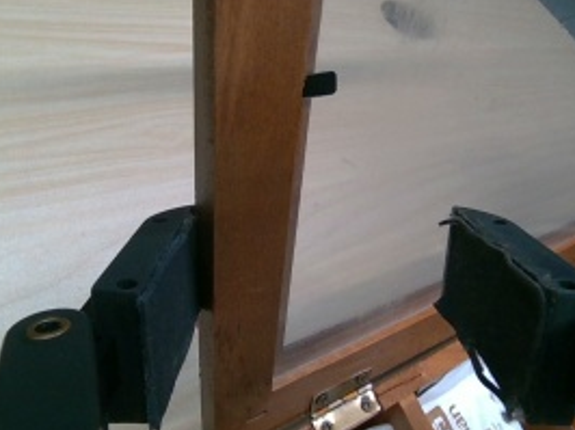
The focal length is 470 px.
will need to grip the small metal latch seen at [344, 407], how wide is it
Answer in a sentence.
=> It's about 1.3 cm across.
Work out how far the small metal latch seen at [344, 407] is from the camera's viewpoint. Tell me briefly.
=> Roughly 14.6 cm.
